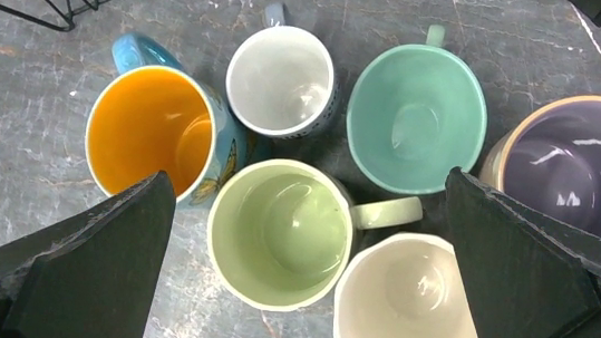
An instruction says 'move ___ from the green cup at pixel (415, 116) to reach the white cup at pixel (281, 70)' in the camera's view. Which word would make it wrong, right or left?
right
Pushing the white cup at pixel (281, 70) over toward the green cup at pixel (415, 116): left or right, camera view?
right
